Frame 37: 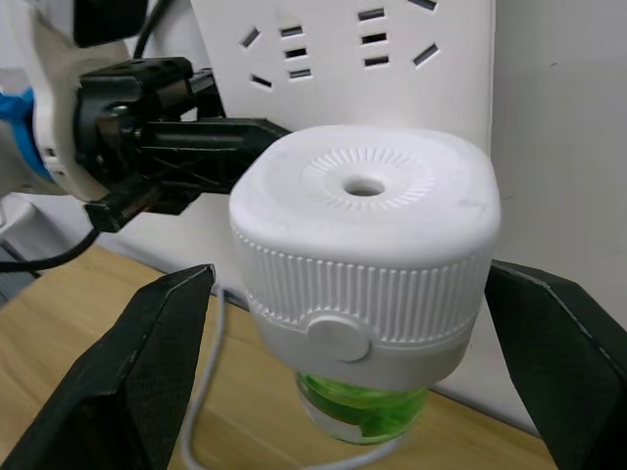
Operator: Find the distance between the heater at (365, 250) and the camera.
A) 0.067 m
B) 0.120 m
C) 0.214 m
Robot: A) 0.067 m
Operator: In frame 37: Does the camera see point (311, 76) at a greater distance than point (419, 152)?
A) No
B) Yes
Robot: B) Yes
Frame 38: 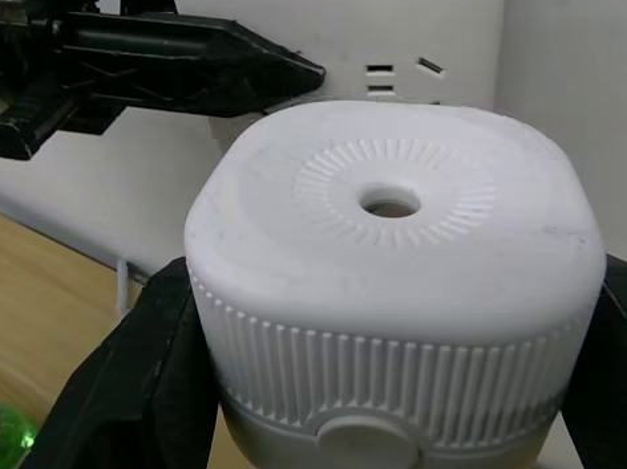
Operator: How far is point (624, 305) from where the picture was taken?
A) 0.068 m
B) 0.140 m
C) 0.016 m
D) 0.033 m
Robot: A) 0.068 m
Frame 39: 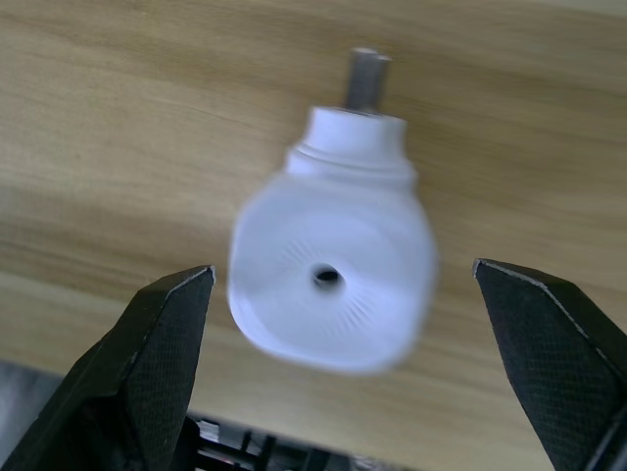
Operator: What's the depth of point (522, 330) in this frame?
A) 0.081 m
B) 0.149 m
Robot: A) 0.081 m
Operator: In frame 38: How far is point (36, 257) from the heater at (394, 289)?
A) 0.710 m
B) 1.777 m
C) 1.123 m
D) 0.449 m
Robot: D) 0.449 m
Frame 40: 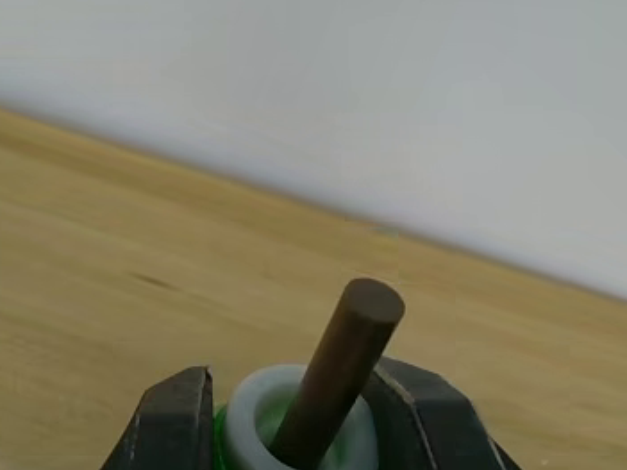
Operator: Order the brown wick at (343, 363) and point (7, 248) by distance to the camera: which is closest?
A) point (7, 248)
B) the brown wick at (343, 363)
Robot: B) the brown wick at (343, 363)
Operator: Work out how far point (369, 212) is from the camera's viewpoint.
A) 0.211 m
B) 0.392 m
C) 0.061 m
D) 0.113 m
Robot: A) 0.211 m
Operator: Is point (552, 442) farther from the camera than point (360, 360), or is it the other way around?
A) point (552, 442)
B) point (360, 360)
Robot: A) point (552, 442)
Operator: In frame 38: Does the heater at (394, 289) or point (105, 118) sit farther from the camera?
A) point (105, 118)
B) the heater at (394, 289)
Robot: A) point (105, 118)
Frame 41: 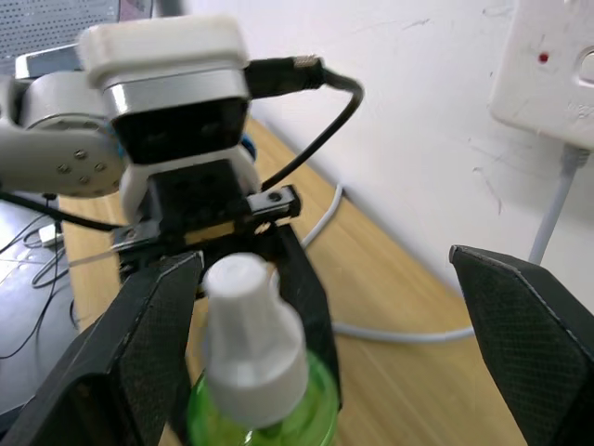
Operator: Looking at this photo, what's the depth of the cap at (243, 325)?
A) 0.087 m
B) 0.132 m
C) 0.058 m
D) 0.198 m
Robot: A) 0.087 m
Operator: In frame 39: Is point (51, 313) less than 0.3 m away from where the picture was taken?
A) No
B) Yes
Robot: B) Yes
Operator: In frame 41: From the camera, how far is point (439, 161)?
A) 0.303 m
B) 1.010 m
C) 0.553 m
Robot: A) 0.303 m
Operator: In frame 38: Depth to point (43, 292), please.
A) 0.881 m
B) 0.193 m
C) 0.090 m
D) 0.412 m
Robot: D) 0.412 m
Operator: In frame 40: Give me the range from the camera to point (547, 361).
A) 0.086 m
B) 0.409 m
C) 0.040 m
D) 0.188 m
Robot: D) 0.188 m
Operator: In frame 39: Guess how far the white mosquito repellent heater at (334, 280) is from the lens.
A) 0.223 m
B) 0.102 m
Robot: B) 0.102 m
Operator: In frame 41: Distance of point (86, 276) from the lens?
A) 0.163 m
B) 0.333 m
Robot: B) 0.333 m
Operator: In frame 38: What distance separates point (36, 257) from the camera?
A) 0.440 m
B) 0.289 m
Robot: A) 0.440 m
